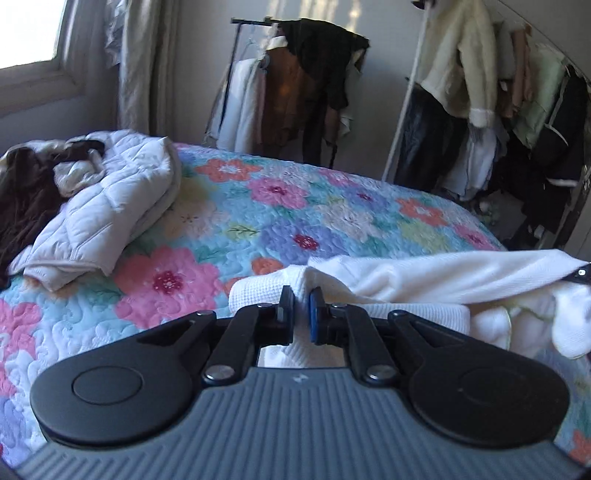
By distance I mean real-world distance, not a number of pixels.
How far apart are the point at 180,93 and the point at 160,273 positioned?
1.307 meters

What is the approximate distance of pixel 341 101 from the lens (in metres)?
1.020

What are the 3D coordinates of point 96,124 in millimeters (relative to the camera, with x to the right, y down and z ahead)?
(-1003, -517, 1020)

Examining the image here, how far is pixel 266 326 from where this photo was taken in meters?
0.095

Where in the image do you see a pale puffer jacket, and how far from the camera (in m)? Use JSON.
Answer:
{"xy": [111, 211], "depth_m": 0.334}

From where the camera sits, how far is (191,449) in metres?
0.036

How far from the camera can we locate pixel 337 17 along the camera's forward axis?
1117 mm

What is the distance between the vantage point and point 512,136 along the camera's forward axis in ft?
3.541

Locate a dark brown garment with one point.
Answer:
[26,192]

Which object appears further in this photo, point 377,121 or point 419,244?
point 377,121

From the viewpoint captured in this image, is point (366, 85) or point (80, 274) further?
point (366, 85)

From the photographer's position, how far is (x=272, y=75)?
39.92 inches

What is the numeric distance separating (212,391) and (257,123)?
1123 mm

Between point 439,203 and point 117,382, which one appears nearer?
point 117,382

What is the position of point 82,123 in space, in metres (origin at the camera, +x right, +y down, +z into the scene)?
(-1.028, -0.506, 0.939)

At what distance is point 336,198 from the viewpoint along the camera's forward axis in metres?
0.713

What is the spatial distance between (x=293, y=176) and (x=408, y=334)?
72.8 centimetres

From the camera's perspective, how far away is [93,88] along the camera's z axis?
928 mm

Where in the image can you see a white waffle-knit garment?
(406, 281)

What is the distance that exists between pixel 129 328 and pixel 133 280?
84mm

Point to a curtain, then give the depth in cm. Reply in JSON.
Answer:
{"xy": [144, 63], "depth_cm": 92.8}
